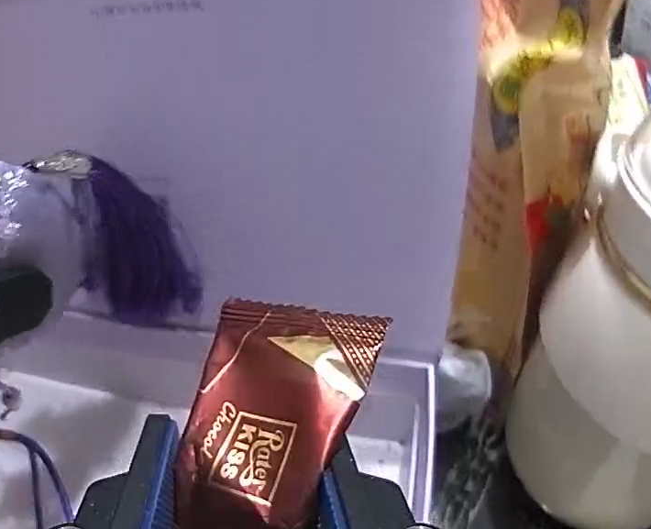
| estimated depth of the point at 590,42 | 142 millimetres. |
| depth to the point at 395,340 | 202 millimetres. |
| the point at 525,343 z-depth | 207 millimetres. |
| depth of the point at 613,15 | 130 millimetres. |
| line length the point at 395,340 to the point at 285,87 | 96 millimetres. |
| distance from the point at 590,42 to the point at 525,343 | 113 millimetres. |
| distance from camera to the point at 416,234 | 187 millimetres. |
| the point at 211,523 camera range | 100 millimetres. |
